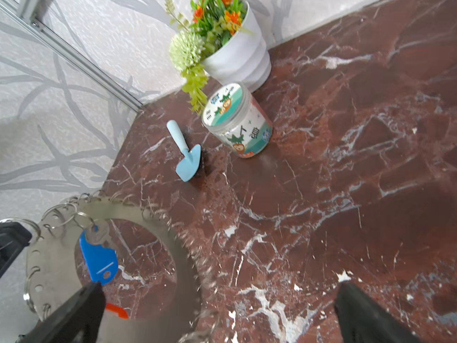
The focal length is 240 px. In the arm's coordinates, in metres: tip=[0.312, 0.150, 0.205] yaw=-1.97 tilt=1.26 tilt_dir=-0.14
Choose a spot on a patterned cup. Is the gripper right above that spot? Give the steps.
Patterned cup: pixel (238, 123)
Where the gripper would land: (351, 335)
Offset right in the image: about -0.051 m
Offset up in the image: about 0.235 m
Image right, in the arm's axes = (cos(yaw), sin(yaw)) = (cos(-1.97), sin(-1.97)) = (-0.389, -0.921)
Image up, in the arm's axes = (-sin(yaw), cos(yaw)) = (0.921, -0.389)
Move = offset right * image right + offset up * image up = -0.051 * (-0.389, -0.921) + 0.235 * (0.921, -0.389) = (0.236, -0.044) m
Target = tip + move = (0.312, 0.150) + (0.236, -0.044) = (0.548, 0.106) m
Distance to move = sqrt(0.236^2 + (-0.044)^2) = 0.240 m
Lined up (within 0.02 m)? 0.240 >= 0.02, so no
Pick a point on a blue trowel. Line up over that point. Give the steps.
Blue trowel: pixel (189, 156)
Where the gripper would land: (351, 335)
Offset right in the image: about -0.213 m
Offset up in the image: about 0.305 m
Image right, in the arm's axes = (cos(yaw), sin(yaw)) = (cos(-1.97), sin(-1.97)) = (-0.389, -0.921)
Image up, in the arm's axes = (-sin(yaw), cos(yaw)) = (0.921, -0.389)
Move = offset right * image right + offset up * image up = -0.213 * (-0.389, -0.921) + 0.305 * (0.921, -0.389) = (0.364, 0.078) m
Target = tip + move = (0.312, 0.150) + (0.364, 0.078) = (0.676, 0.228) m
Distance to move = sqrt(0.364^2 + 0.078^2) = 0.372 m
Lined up already (within 0.02 m)? 0.372 >= 0.02, so no
